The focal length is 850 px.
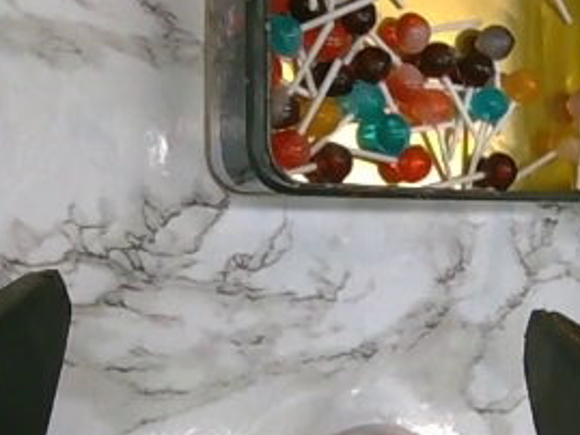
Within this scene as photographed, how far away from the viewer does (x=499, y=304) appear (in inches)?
13.67

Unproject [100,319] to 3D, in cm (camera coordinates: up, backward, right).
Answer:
(-3.4, -28.4, -6.3)

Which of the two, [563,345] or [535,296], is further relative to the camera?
[535,296]

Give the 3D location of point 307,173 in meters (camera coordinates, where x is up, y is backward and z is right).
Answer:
(0.016, -0.304, 0.006)

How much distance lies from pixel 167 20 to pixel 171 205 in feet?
0.208

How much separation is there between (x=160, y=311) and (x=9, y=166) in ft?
0.226

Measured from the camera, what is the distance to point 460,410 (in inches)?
13.38

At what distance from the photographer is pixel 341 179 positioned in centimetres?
30.1

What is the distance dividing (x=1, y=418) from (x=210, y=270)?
6.90 inches

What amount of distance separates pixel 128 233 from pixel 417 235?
113 mm

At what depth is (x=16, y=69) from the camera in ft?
0.895

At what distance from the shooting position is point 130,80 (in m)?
0.287

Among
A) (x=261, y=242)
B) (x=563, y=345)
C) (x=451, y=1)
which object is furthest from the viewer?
(x=451, y=1)

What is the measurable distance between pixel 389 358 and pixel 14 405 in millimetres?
215

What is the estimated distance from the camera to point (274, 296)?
0.308 meters

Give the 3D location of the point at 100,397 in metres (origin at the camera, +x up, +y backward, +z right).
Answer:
(-0.060, -0.284, -0.063)

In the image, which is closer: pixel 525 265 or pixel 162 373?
pixel 162 373

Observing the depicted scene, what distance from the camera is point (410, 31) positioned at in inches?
12.27

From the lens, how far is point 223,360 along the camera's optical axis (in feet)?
0.986

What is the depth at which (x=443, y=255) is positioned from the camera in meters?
0.336

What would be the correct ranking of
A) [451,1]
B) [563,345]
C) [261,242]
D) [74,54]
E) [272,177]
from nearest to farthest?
[563,345] → [272,177] → [74,54] → [261,242] → [451,1]

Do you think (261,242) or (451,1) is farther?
(451,1)

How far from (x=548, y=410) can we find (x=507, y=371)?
22.9 cm
